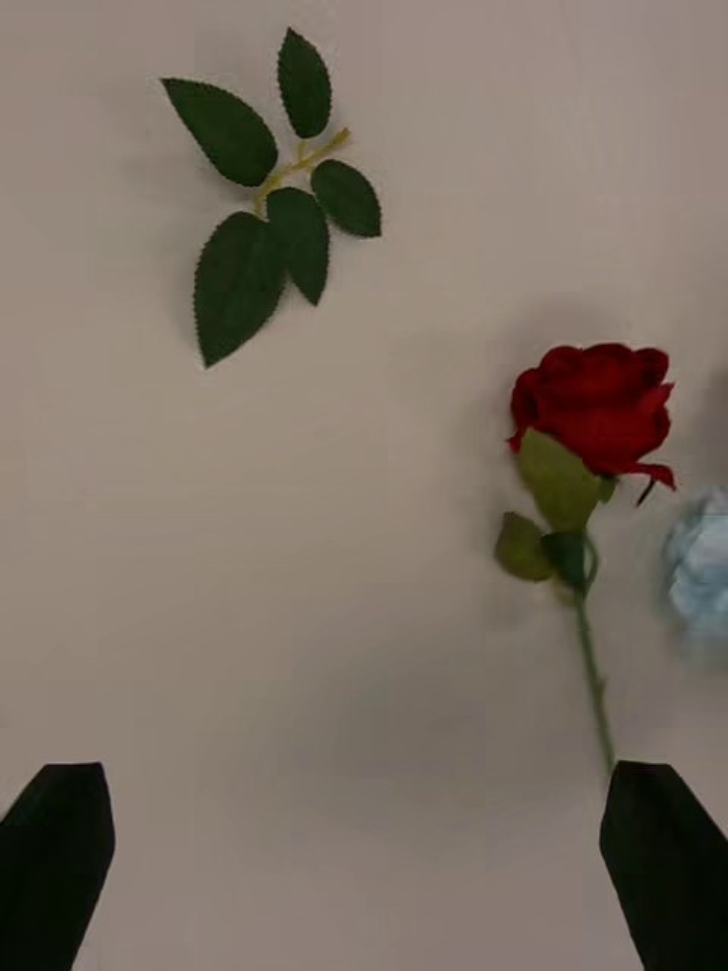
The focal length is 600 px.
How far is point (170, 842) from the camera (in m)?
0.311
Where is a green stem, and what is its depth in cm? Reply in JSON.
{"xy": [595, 683], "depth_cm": 36.9}
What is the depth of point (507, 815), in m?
0.358
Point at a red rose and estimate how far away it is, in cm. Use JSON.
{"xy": [610, 410], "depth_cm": 30.3}
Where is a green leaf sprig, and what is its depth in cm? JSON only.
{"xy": [243, 270], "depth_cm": 30.0}
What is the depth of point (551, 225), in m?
0.350
